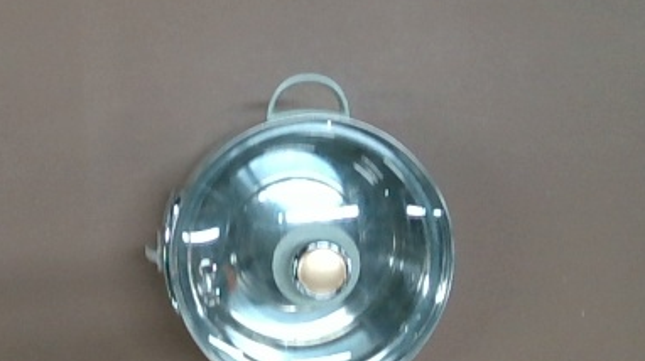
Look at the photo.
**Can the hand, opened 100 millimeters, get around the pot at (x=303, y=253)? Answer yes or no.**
no

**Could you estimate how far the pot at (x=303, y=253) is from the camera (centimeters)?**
The camera is 50.0 centimeters from the pot at (x=303, y=253).

